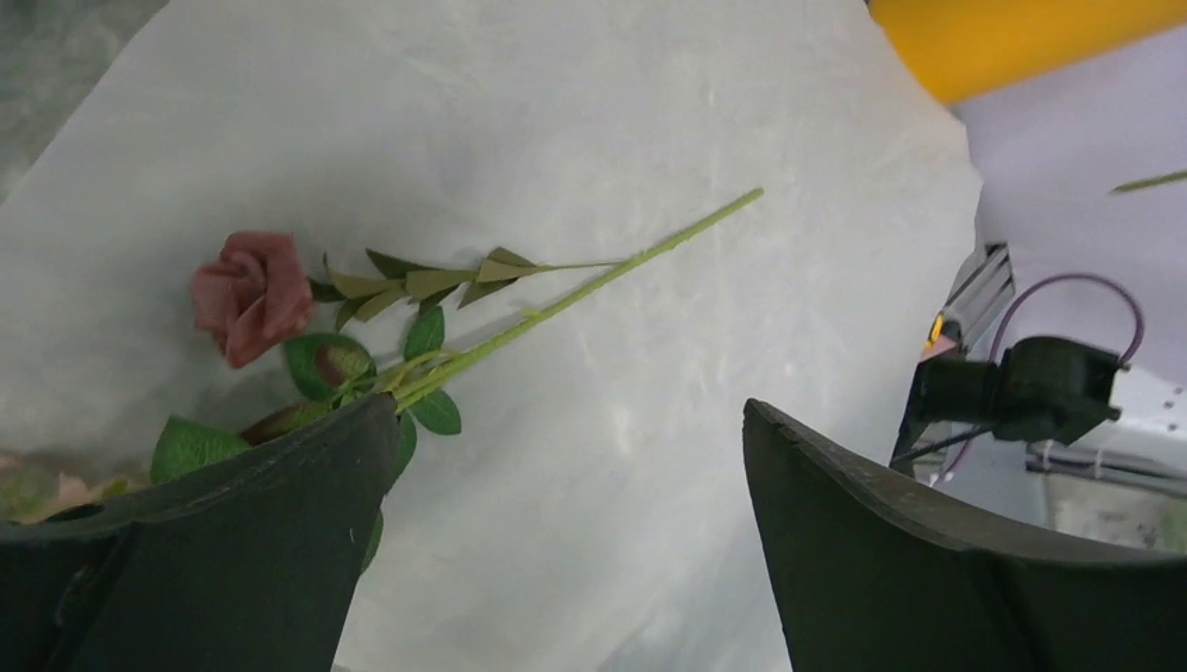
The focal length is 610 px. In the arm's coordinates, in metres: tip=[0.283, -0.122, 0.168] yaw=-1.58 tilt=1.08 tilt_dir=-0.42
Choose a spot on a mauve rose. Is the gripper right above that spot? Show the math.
Mauve rose: pixel (254, 300)
Where the gripper would land: (369, 390)
Gap right in the image ≈ -0.053 m
Gap up in the image ≈ 0.035 m
Image right, in the arm's axes = (cos(yaw), sin(yaw)) = (cos(-1.58), sin(-1.58)) = (-0.009, -1.000)
Image up, in the arm's axes = (-sin(yaw), cos(yaw)) = (1.000, -0.009)
Move = gap right × image right + gap up × image up = -0.053 × (-0.009, -1.000) + 0.035 × (1.000, -0.009) = (0.035, 0.053) m
Goal = tip + move = (0.283, -0.122) + (0.035, 0.053) = (0.318, -0.069) m
Distance to move = √(0.035² + 0.053²) = 0.064 m
Lined up (within 0.02 m)? 0.064 ≥ 0.02, so no
